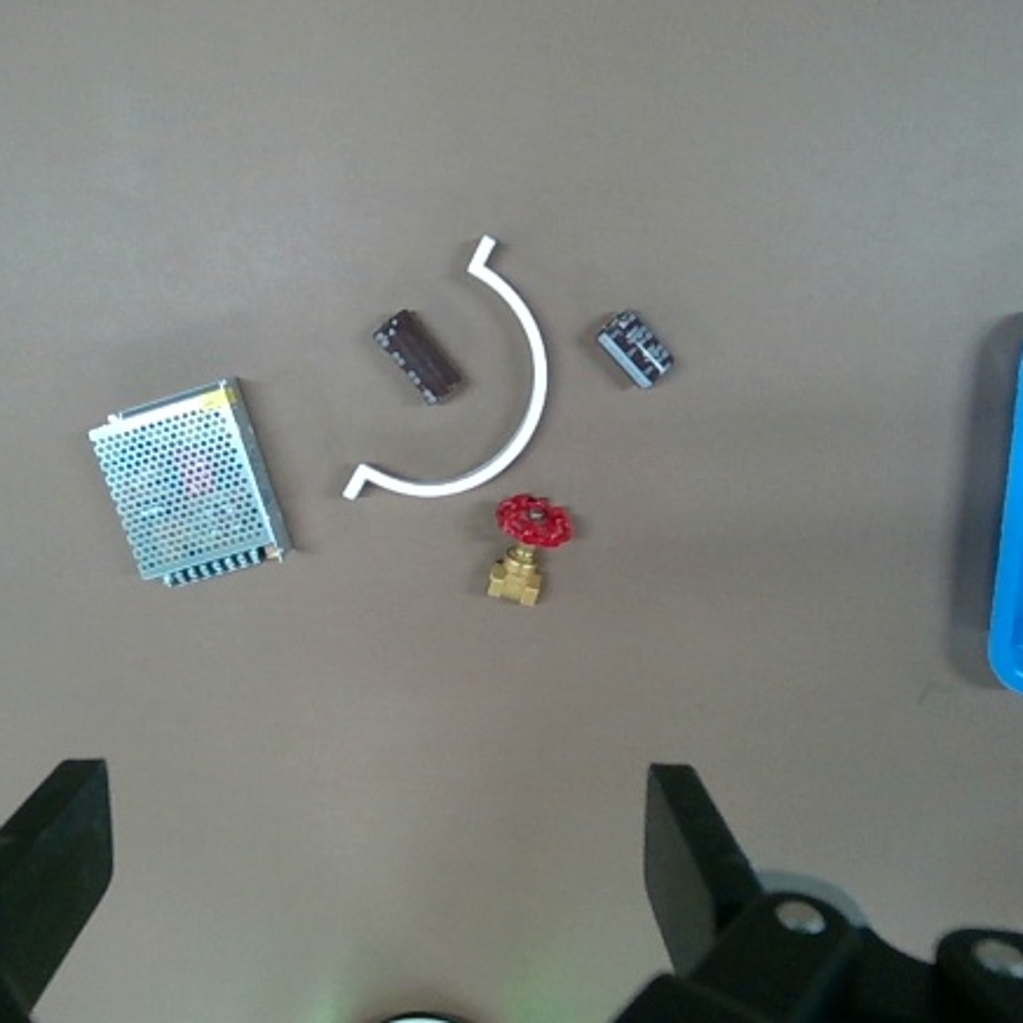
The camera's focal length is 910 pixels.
Is the perforated metal box at (179, 458) less than 4 cm in width? Answer in JSON.
=> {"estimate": false}
Across the image, toward the white curved strip, which way does the perforated metal box at (179, 458) need to go? Left or right? Answer in JSON.
=> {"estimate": "right"}
